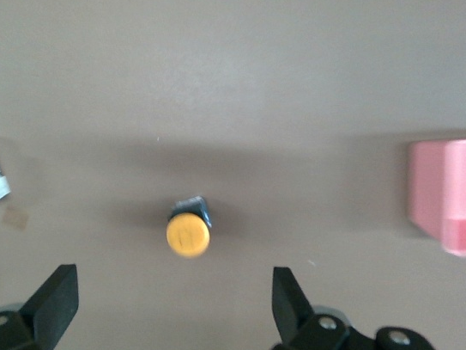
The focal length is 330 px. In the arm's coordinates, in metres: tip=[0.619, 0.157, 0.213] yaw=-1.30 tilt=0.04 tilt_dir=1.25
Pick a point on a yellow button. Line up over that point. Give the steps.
Yellow button: at (187, 234)
Spot straight below the gripper: (196, 189)
Offset right in the image ≈ -0.005 m
Offset up in the image ≈ -0.027 m
Image right, in the arm's axes = (cos(yaw), sin(yaw)) = (cos(-1.30), sin(-1.30)) = (0.267, -0.964)
Image up, in the arm's axes = (-sin(yaw), cos(yaw)) = (0.964, 0.267)
Move = offset right × image right + offset up × image up = -0.005 × (0.267, -0.964) + (-0.027) × (0.964, 0.267) = (-0.027, -0.002) m
New position = tip + move = (0.619, 0.157) + (-0.027, -0.002) = (0.592, 0.155) m
Length of the move = √((-0.027)² + (-0.002)²) = 0.027 m
Lined up before moving (within 0.02 m)? 0.027 ≥ 0.02, so no
